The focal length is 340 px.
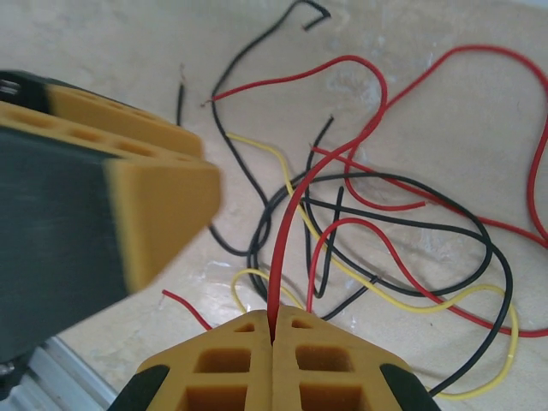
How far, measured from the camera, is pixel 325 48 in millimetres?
254

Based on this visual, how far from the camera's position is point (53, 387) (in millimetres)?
308

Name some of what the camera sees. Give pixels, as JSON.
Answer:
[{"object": "red wire", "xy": [277, 258]}]

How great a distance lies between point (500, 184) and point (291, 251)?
140mm

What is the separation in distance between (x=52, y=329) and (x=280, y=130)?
20.7cm

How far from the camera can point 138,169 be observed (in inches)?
3.03

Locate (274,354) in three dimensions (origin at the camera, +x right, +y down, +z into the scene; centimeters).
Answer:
(0.0, 3.0, 6.7)

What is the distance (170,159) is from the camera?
0.094 metres

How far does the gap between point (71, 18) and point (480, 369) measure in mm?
476

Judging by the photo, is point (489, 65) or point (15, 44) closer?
point (489, 65)

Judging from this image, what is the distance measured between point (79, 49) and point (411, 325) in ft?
1.304

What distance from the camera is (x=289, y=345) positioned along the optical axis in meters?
0.071

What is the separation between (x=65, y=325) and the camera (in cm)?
8.2

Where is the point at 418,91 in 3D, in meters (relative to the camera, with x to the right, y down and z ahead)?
(0.099, -0.076, 0.227)

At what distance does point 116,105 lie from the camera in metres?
0.140

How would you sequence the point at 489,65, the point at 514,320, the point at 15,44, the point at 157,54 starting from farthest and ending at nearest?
the point at 15,44
the point at 157,54
the point at 489,65
the point at 514,320

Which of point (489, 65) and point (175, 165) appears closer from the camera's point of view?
point (175, 165)

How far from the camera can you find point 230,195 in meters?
0.268
